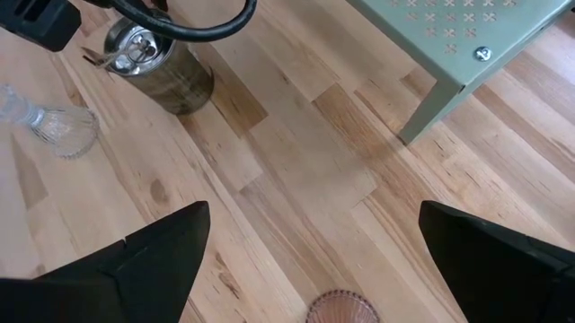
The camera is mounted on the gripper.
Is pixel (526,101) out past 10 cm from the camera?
Yes
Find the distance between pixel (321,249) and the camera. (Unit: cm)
28.9 cm
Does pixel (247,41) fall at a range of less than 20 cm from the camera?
No
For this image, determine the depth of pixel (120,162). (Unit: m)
0.349 m
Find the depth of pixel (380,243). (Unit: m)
0.282 m
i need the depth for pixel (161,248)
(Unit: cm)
7.3 cm
